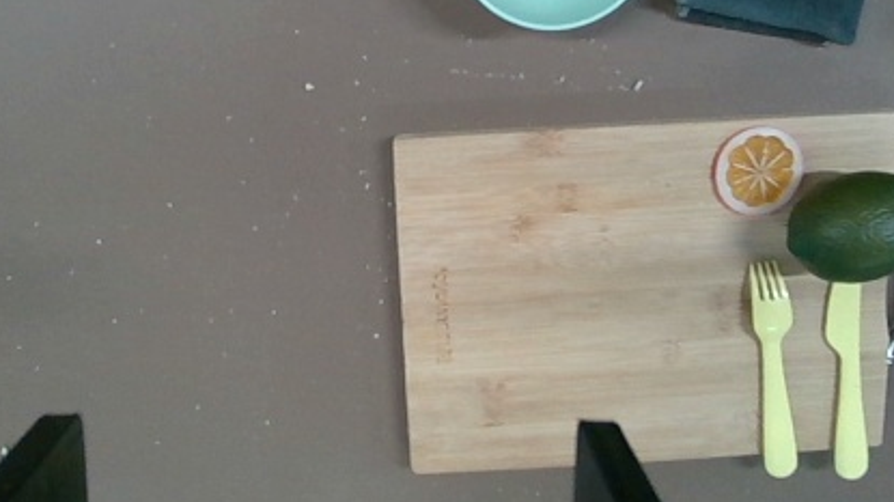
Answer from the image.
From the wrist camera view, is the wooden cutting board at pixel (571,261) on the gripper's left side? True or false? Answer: False
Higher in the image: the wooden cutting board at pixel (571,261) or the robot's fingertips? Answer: The wooden cutting board at pixel (571,261) is higher in the image.
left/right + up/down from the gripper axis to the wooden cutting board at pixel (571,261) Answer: The gripper should go 13.1 centimetres right and 6.5 centimetres down.
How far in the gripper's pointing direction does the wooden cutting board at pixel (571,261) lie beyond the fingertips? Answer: About 37.3 centimetres, forward only.
